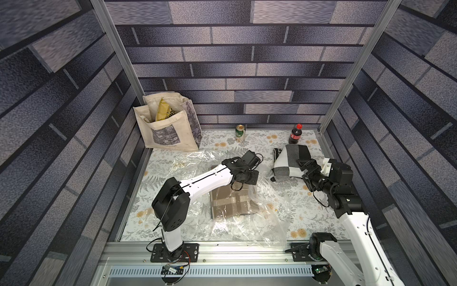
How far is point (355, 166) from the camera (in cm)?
93.8
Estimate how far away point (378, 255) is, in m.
0.427
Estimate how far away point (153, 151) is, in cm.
112.1
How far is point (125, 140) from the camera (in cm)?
91.1
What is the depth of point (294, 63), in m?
0.926
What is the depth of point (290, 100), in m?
1.106
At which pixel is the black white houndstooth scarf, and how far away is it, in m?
(276, 151), 1.053 m
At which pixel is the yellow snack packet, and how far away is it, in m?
(164, 111), 0.997 m
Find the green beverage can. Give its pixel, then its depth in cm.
(240, 131), 107.6 cm
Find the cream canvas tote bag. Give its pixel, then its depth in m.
(170, 122), 0.901 m
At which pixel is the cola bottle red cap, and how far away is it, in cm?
(296, 132), 106.8 cm
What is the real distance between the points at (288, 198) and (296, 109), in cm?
58.9
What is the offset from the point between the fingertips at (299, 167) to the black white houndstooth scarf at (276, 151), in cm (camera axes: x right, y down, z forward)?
-2.9, -6.5, 27.8
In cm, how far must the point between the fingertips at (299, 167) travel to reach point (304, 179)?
5.6
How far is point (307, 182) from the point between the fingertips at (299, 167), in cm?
9.0
